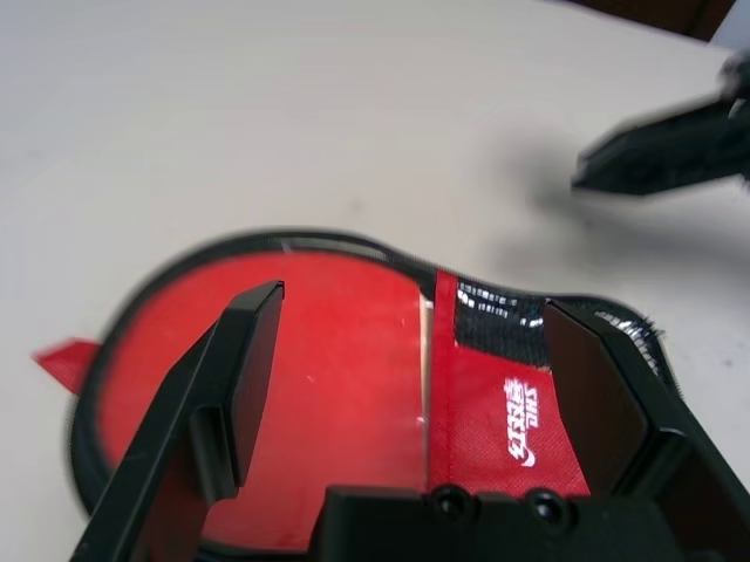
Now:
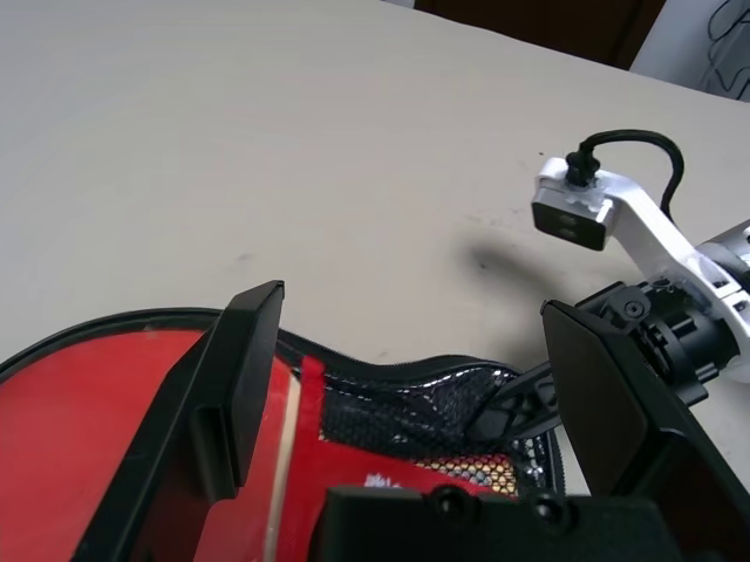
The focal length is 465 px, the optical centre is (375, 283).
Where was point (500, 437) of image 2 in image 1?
hidden
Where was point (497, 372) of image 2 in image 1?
hidden
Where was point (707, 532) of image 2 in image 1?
on the gripper
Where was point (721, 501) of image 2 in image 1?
on the gripper
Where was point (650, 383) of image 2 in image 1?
on the gripper
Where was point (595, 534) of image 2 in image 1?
on the gripper
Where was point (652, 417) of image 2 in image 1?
on the gripper
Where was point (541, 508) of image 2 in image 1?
on the gripper
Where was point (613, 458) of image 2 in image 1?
on the gripper
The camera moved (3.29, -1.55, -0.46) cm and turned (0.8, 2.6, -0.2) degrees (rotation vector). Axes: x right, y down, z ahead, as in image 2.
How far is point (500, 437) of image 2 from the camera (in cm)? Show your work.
Match in image 1: hidden, so can't triangulate
Depth by eye ≈ 21.0 cm
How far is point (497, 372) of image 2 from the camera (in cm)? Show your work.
Match in image 1: hidden, so can't triangulate
Depth by eye ≈ 22.0 cm
